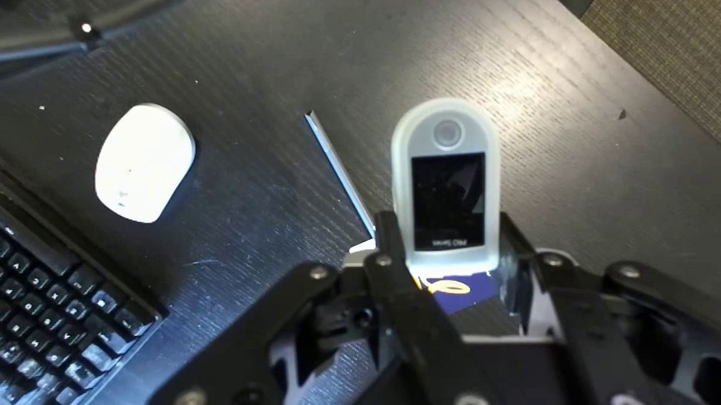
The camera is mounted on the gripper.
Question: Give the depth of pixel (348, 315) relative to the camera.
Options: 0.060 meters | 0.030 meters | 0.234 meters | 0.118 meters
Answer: 0.118 meters

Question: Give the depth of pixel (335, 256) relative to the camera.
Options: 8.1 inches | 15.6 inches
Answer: 15.6 inches

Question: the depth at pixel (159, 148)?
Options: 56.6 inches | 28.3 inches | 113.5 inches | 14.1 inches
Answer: 14.1 inches

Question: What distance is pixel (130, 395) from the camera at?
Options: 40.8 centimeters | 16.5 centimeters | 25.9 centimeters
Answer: 40.8 centimeters

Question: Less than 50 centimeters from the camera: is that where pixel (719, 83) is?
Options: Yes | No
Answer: No

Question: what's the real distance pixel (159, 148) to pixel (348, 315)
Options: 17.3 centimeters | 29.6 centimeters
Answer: 29.6 centimeters

